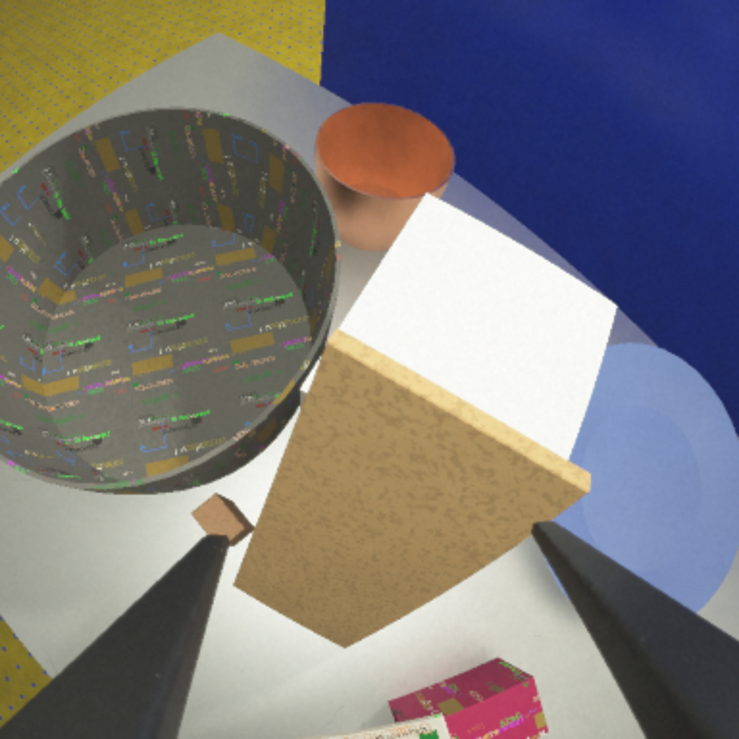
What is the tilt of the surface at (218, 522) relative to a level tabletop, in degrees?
0°
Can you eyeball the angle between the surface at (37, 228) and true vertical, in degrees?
4°
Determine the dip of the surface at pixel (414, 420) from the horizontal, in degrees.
64°
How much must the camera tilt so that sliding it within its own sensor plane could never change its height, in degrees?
21°
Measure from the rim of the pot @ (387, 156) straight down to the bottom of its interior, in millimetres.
86 mm
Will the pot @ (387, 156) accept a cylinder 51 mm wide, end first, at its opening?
Yes
